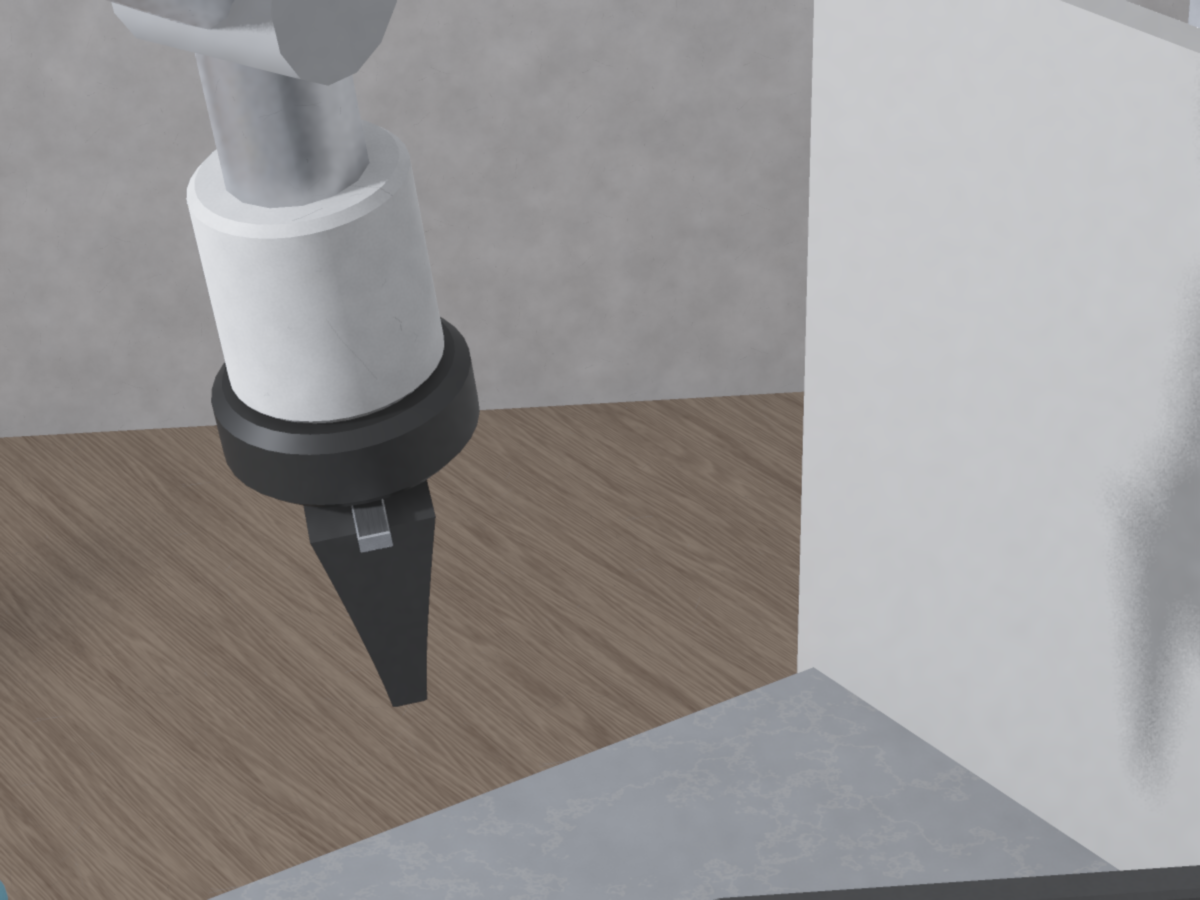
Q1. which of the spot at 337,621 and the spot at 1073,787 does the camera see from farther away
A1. Probably the spot at 337,621.

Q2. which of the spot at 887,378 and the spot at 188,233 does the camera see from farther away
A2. Probably the spot at 188,233.

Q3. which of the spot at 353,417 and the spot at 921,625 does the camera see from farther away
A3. Probably the spot at 921,625.

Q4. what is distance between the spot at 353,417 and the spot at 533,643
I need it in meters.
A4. It's about 1.98m.

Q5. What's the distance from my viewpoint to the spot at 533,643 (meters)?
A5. I'd say 2.95m.

